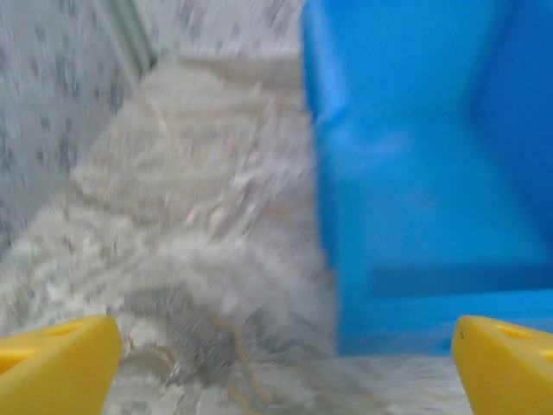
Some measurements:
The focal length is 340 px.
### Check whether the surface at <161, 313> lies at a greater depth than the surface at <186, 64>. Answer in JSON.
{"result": false}

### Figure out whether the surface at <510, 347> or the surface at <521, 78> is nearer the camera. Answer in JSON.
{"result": "surface at <510, 347>"}

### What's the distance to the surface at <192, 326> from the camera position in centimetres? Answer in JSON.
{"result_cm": 20}

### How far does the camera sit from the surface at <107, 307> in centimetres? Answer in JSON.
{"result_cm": 22}

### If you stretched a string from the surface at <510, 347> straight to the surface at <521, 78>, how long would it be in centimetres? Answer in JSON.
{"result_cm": 24}

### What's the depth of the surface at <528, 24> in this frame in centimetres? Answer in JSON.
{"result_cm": 23}

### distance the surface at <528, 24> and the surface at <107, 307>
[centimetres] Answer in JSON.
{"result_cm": 34}

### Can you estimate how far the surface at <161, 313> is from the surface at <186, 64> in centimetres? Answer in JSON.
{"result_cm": 33}

